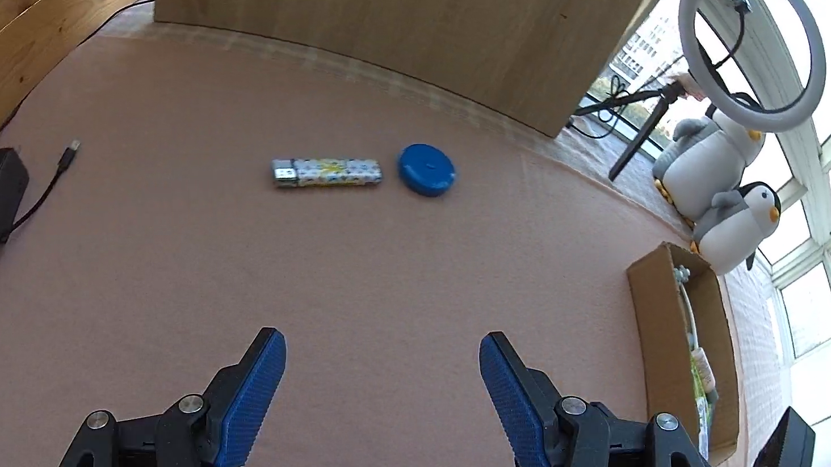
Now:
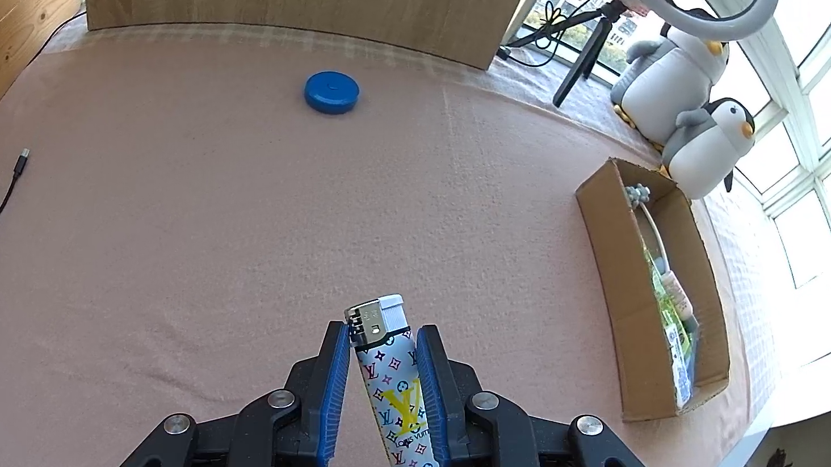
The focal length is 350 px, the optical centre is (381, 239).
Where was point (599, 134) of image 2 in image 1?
[644, 210]
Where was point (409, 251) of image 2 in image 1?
[496, 321]
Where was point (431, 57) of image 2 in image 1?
[509, 120]
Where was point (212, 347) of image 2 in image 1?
[302, 407]
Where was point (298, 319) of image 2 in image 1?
[394, 384]
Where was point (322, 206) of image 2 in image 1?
[419, 268]
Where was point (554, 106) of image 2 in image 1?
[610, 181]
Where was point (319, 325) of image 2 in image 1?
[414, 391]
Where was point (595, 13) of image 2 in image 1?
[655, 93]
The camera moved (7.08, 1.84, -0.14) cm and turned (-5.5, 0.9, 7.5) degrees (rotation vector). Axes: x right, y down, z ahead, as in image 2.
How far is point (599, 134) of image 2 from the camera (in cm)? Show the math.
Match in image 1: (644, 210)
Lens distortion: too large to triangulate
Depth: about 44.2 cm
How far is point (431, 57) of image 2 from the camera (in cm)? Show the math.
Match in image 1: (509, 120)
Lens distortion: too large to triangulate
Depth: about 40.4 cm
